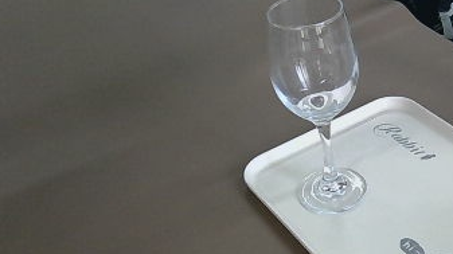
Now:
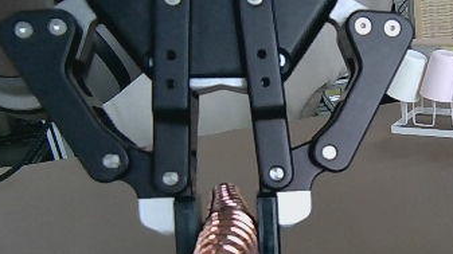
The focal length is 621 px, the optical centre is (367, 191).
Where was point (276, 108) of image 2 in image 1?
moved
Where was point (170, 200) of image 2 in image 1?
out of view
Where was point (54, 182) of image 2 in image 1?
out of view
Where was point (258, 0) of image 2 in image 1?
out of view
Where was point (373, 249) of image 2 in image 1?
[45, 65]
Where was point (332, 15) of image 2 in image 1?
out of view
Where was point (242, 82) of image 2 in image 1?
out of view
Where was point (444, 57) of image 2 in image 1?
out of view
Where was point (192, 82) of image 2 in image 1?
out of view
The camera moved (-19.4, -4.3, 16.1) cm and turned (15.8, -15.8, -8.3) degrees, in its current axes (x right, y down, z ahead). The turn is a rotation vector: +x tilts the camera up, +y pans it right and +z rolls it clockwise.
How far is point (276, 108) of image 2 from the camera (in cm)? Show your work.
In image 1: it moved, so can't triangulate
Estimated depth ~ 20.5 cm
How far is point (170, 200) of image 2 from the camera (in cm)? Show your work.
In image 1: out of view, so can't triangulate
Estimated depth ~ 20.8 cm
